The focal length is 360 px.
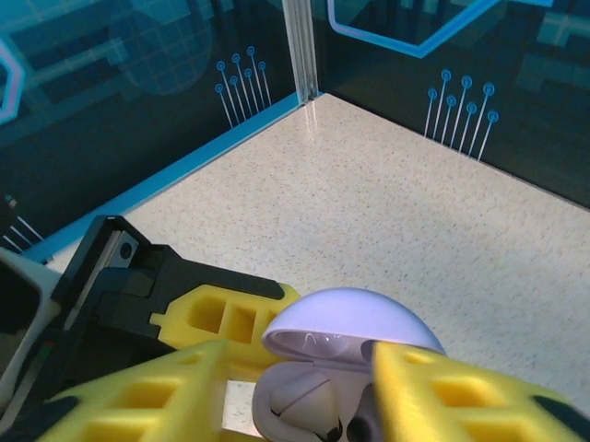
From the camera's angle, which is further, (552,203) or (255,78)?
(255,78)

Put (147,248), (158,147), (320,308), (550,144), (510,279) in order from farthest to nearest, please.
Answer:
(158,147) → (550,144) → (510,279) → (147,248) → (320,308)

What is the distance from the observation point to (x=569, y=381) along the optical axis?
38.6 centimetres

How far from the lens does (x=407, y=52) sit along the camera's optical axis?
0.62 m

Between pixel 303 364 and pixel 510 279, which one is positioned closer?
pixel 303 364

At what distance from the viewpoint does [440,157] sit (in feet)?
2.10

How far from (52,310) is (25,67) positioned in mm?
569

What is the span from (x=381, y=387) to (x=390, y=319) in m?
0.01

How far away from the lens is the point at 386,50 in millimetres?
646

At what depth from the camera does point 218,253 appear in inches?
22.28

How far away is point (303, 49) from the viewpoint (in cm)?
78.7

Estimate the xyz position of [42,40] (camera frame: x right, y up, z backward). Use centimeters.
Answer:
(-36.2, 26.4, -51.1)

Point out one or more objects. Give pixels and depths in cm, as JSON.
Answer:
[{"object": "lavender charging case", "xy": [345, 328], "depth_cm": 8.6}]

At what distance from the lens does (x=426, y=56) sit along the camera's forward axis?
593mm

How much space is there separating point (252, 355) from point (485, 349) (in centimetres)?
40.9

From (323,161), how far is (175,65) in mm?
320

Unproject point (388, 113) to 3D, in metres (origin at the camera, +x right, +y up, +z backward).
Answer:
(0.187, 0.225, -0.730)

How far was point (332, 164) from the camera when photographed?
667 mm
